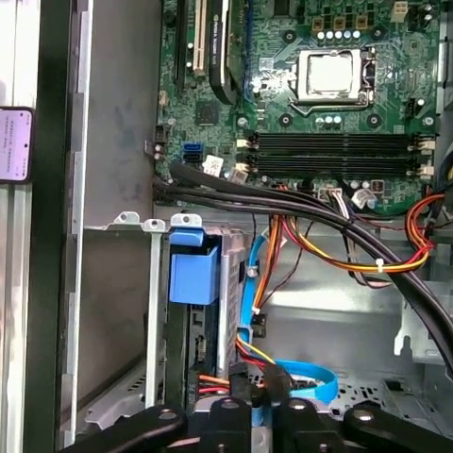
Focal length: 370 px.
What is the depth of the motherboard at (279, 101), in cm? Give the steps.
Real span ≈ 24.2 cm
Opposite edges: (159, 97), (435, 108)
Span in the image = √((435 − 159)² + (108 − 97)²) = 276 px
Distance = focal length × real span ÷ span in the image = 370 × 24.2 ÷ 276 = 32.4 cm
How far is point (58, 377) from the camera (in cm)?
19.8
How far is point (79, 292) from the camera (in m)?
0.202
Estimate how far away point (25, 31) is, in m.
0.397
